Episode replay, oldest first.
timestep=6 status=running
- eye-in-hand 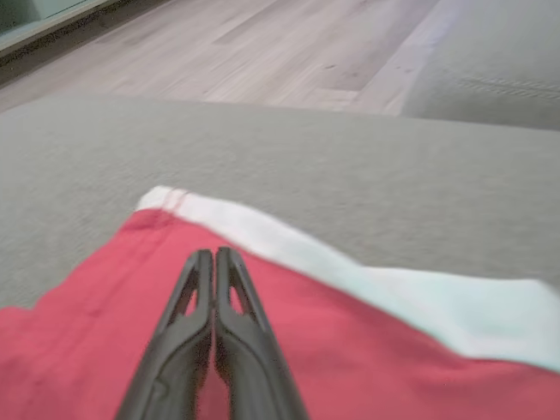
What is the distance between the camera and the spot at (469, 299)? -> It's 0.126 metres away.
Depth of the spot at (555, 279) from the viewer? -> Approximately 0.161 metres.
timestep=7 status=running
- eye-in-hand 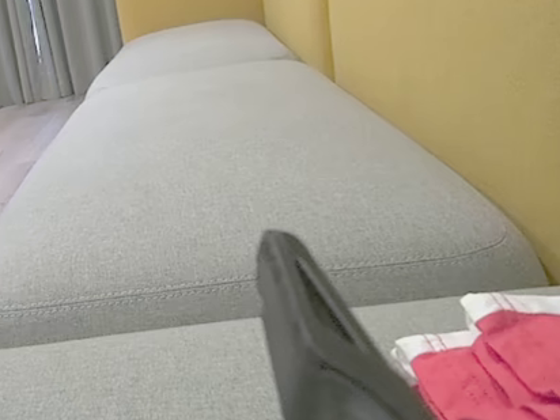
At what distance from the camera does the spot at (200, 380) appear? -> That's 0.371 metres.
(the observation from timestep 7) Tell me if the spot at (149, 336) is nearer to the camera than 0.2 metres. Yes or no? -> no
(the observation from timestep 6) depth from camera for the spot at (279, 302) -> The depth is 0.122 metres.
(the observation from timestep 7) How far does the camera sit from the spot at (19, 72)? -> 3.486 metres from the camera.
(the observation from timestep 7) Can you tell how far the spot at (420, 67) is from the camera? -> Depth: 0.960 metres.
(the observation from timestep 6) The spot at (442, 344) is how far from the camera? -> Looks like 0.117 metres.
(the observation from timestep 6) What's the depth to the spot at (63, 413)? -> 0.095 metres from the camera.
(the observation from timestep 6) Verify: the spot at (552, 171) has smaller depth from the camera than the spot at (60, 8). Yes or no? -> yes
